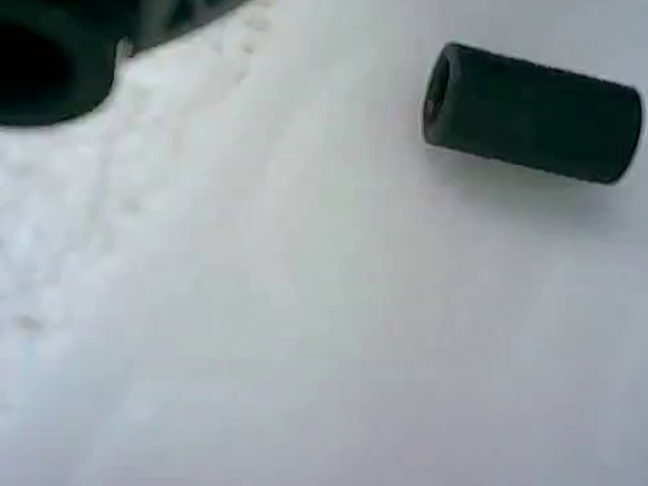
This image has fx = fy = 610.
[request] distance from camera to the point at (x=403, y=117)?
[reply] approximately 0.225 m
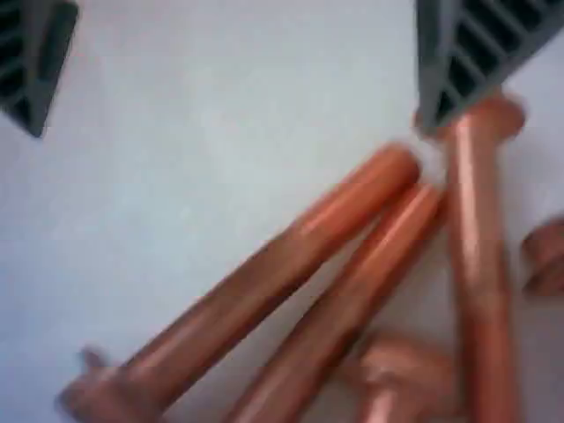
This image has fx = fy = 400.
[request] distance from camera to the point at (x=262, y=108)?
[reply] approximately 0.141 m
